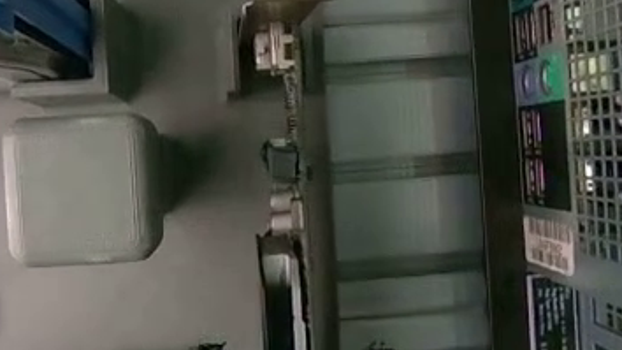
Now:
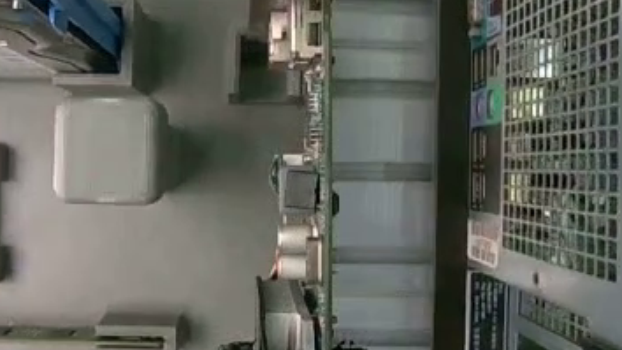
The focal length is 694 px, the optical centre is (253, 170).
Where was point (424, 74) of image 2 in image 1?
[455, 48]
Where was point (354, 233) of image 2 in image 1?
[386, 242]
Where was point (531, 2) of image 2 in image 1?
out of view
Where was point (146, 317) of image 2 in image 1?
out of view
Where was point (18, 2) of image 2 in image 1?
out of view
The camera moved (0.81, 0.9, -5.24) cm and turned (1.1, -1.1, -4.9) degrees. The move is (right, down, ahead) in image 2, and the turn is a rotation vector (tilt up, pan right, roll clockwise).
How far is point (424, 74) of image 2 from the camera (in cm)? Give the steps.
Match in image 1: (455, 48)
Lens distortion: small
With the camera's turn undone = (455, 48) rotated by (-1.1, 1.1, 4.9) degrees = (478, 79)
Shift in x = 478 - 424 = 54 px
Pixels from centre = 478 - 253 = 225 px
Depth = (focal length × move right - pixels from centre × move ahead) / shift = (694 × 0.81 - 225 × (-5.24)) / 54 = (562.14 - (-1179)) / 54 = 1741.14 / 54 = 32.2 cm
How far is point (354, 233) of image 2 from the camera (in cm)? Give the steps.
Match in image 1: (386, 242)
Lens distortion: small
With the camera's turn undone = (386, 242) rotated by (-1.1, 1.1, 4.9) degrees = (393, 268)
Shift in x = 393 - 354 = 39 px
Pixels from centre = 393 - 253 = 140 px
Depth = (focal length × move right - pixels from centre × move ahead) / shift = (694 × 0.81 - 140 × (-5.24)) / 39 = (562.14 - (-733.6)) / 39 = 1295.74 / 39 = 33.2 cm
